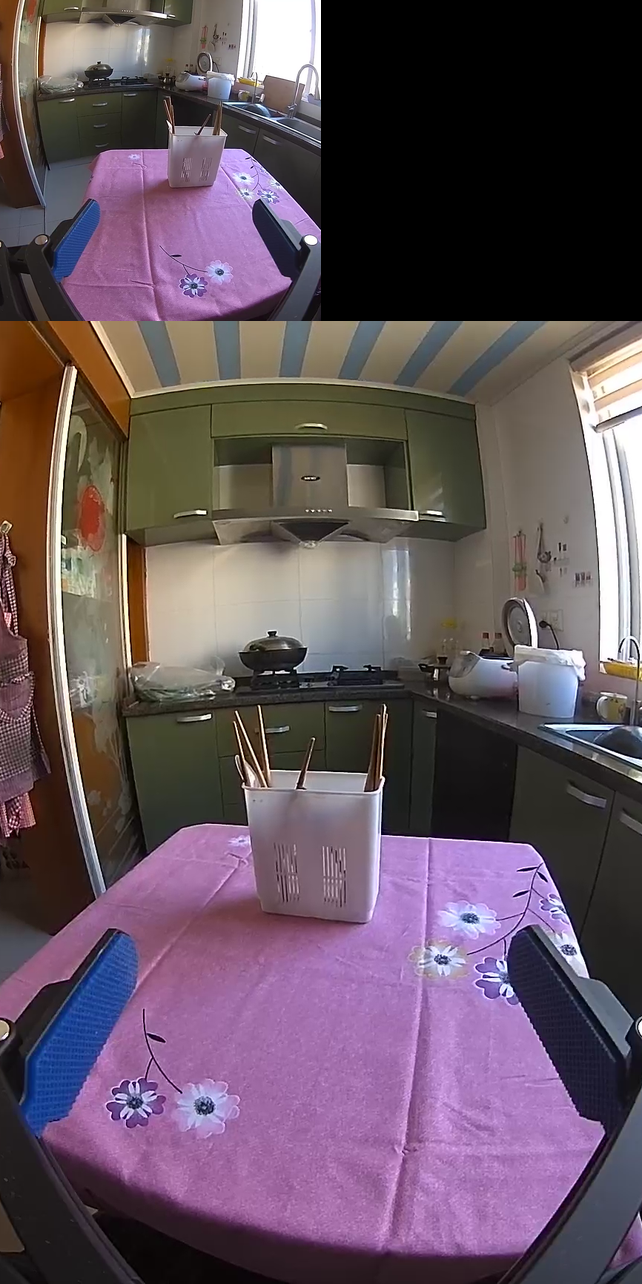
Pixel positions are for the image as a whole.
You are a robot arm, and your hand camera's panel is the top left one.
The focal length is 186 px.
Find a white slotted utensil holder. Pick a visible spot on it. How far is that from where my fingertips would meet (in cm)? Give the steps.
Where the fingertips would meet: at (175, 197), depth ≈ 13.1 cm
White slotted utensil holder: at (196, 158), depth ≈ 46.6 cm
Forward = object depth - fingertip depth = 46.6 - 13.1 = 33.5 cm
Right of the fingertips ≈ 5.3 cm
Down from the fingertips ≈ -1.3 cm
Distance = √(forward² + right² + down²) = √(33.5² + 5.3² + (-1.3)²) = 33.9 cm
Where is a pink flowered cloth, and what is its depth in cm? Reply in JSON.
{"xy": [177, 239], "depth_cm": 34.4}
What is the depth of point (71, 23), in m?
1.536
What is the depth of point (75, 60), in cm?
177.1
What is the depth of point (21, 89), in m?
0.937
